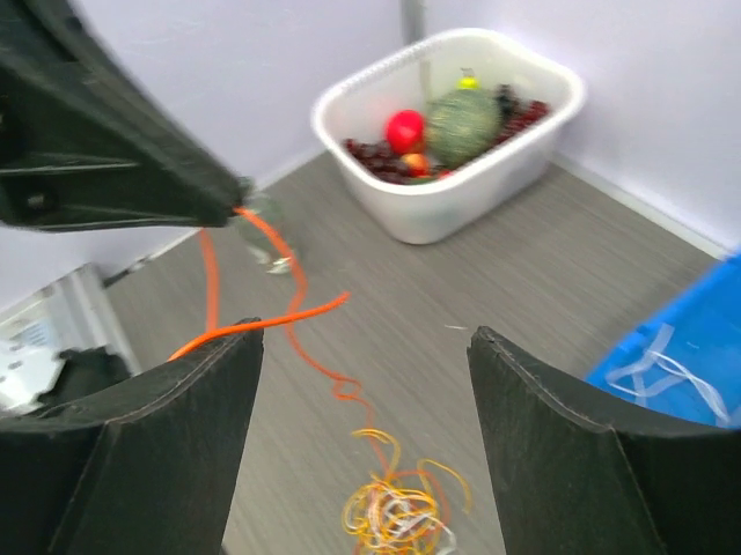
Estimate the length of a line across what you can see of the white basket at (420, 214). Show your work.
True size ≈ 28.9 cm
Edges: (412, 46), (505, 199)
Size in pixels = √((505 - 412)² + (199 - 46)²) = 179 px
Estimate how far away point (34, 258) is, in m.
0.70
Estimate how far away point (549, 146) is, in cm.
64.6
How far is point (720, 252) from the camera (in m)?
0.61
